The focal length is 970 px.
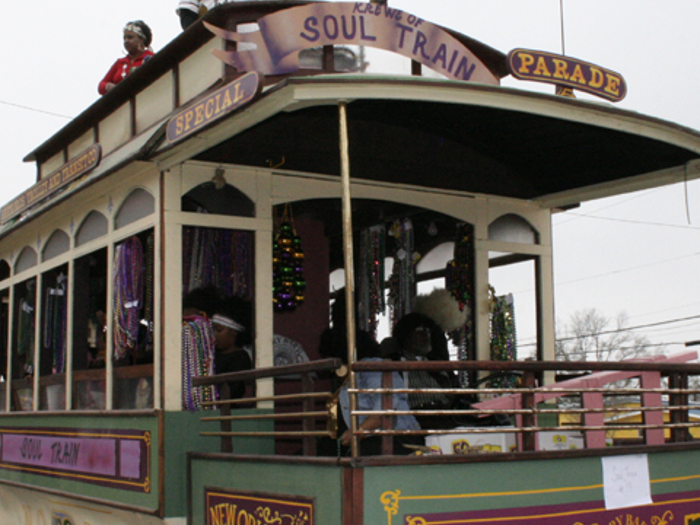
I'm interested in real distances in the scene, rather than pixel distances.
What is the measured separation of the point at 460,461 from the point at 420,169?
9.04 feet

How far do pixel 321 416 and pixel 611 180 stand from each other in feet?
10.3

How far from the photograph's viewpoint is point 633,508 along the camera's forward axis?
4278mm

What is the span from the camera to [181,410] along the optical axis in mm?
5356

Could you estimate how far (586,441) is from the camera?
14.8 feet

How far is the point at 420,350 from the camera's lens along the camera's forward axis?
6.32 meters

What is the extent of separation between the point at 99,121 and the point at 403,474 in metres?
4.37

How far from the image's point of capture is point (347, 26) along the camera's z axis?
4.84 meters

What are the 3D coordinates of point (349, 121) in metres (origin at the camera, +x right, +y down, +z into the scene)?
(0.00, -0.82, 5.71)

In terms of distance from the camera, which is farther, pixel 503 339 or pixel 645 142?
pixel 503 339

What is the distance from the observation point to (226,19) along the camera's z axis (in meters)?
5.41

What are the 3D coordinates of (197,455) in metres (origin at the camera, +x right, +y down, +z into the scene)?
(-0.80, 1.01, 5.12)

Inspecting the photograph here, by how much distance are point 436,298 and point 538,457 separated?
2.95 metres

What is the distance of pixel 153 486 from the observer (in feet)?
17.4

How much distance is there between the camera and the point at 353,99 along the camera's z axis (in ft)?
13.8

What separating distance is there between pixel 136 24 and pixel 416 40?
3.60 m

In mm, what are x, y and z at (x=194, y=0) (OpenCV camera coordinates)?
(-1131, -1910, 7190)

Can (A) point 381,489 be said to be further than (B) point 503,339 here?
No

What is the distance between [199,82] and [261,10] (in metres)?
0.63

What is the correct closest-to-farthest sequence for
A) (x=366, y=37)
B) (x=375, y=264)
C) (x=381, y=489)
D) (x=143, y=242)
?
(x=381, y=489), (x=366, y=37), (x=143, y=242), (x=375, y=264)

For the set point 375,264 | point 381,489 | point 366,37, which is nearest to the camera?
point 381,489

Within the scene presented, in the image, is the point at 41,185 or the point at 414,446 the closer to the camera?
the point at 414,446

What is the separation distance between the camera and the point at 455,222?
269 inches
